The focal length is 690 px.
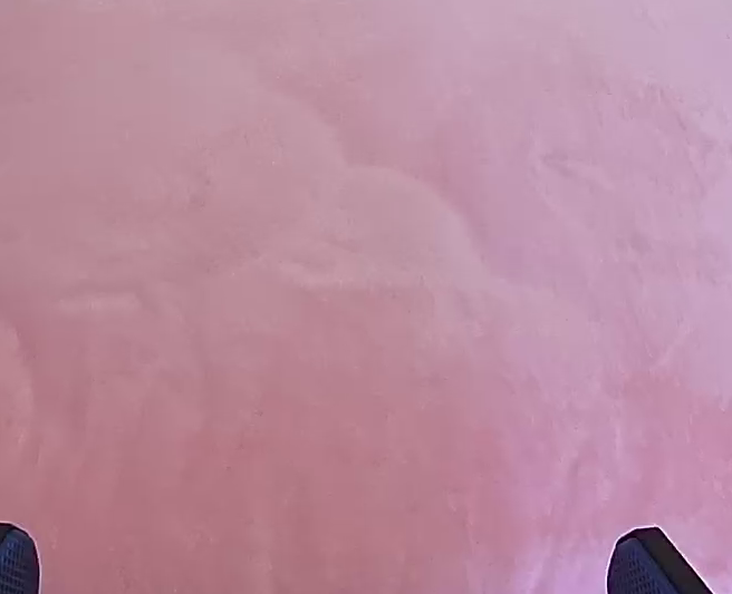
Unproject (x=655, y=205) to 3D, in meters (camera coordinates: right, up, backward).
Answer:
(0.286, 0.092, -0.630)

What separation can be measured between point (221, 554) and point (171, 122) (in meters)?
0.465

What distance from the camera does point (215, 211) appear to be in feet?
2.098

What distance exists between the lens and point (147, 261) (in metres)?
0.610

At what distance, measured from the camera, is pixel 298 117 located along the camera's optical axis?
0.712 meters

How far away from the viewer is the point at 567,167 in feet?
2.166

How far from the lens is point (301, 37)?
0.787 m

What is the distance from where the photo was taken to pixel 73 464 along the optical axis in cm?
50.3

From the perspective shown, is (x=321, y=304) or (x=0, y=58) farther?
(x=0, y=58)

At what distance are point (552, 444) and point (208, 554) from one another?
0.274 meters

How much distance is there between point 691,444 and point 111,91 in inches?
27.99

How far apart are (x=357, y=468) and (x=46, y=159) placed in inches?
19.04

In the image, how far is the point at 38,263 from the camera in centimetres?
61.0

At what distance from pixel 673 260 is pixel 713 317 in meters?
0.067

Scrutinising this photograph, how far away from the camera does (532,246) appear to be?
610 mm

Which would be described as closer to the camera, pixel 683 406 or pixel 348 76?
pixel 683 406

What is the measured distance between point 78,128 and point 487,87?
0.460 meters

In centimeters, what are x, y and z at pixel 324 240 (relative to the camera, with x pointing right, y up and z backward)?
(-3.7, 5.2, -61.9)

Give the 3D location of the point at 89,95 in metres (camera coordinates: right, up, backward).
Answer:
(-0.325, 0.245, -0.746)

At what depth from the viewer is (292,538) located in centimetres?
47.2
